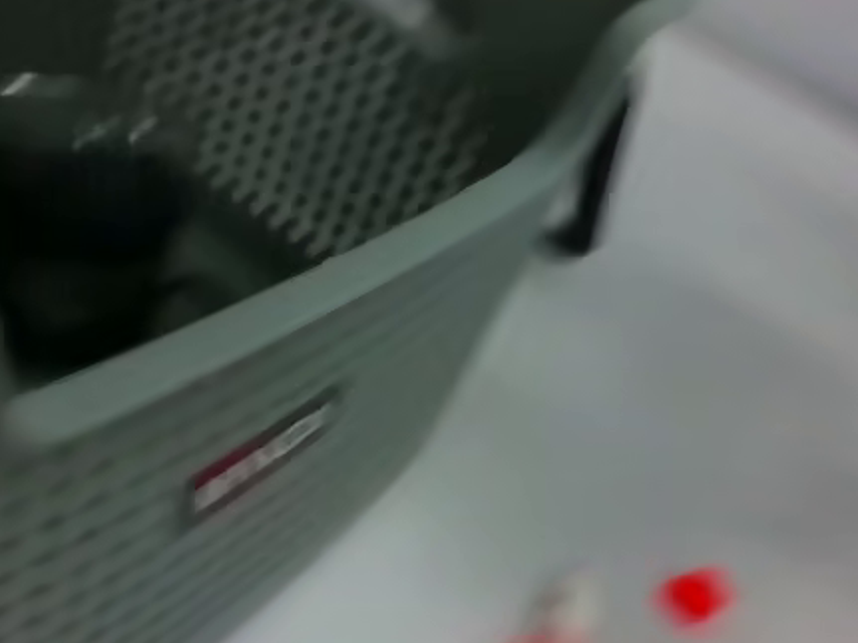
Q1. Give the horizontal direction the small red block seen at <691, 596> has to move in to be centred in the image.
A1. left

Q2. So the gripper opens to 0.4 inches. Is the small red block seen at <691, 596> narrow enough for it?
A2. Nope

